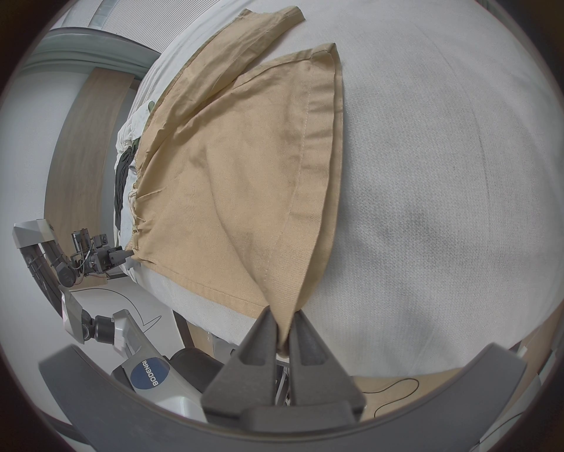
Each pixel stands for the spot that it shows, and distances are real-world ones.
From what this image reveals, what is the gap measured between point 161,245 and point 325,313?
0.26 m

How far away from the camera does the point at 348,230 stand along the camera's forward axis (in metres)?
0.10

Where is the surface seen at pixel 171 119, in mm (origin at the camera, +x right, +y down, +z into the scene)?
(-168, -164, 171)

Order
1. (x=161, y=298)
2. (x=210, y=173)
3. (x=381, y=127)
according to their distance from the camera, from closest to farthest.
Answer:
(x=381, y=127) < (x=210, y=173) < (x=161, y=298)

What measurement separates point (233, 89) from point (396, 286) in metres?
0.25

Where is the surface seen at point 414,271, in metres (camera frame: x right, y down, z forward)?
(0.092, 0.031, 0.081)

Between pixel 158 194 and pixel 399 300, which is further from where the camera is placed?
pixel 158 194

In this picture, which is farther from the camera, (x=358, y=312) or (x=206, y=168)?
(x=206, y=168)

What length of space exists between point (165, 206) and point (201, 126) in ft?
0.45

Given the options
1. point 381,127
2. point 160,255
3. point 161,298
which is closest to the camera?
point 381,127

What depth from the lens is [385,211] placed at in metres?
0.09

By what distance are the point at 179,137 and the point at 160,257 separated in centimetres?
19.4

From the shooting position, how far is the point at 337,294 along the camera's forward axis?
108mm

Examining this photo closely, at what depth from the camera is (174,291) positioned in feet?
0.80

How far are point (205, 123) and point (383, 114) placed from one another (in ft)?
0.67

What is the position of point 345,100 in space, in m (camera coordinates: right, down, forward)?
(0.050, -0.098, 0.092)

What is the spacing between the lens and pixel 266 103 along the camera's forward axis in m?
0.12

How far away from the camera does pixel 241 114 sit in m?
0.14

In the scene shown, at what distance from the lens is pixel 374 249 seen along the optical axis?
0.09 metres

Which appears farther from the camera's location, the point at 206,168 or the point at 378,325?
the point at 206,168

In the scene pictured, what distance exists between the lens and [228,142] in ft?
0.47

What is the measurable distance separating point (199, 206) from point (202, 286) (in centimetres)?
9.6

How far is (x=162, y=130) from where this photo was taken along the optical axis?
0.591 feet
